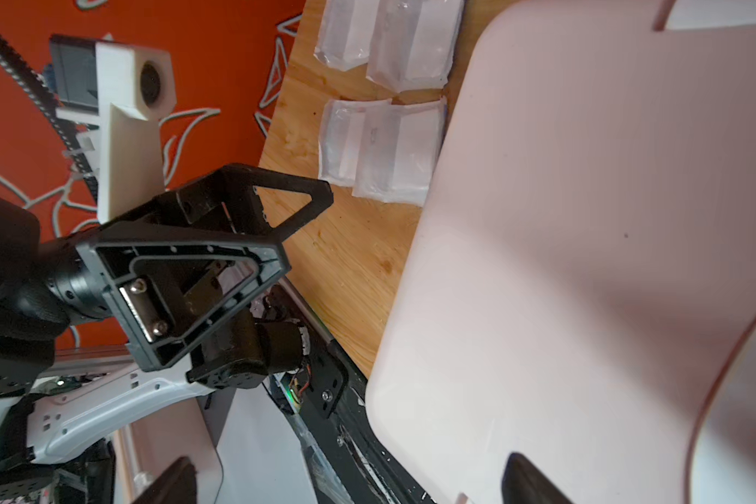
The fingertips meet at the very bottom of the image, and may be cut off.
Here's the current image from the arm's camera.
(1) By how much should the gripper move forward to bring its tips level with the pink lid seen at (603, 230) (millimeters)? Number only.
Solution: 58
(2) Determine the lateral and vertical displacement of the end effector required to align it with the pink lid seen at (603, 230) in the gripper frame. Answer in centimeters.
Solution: right 8.7 / up 4.1
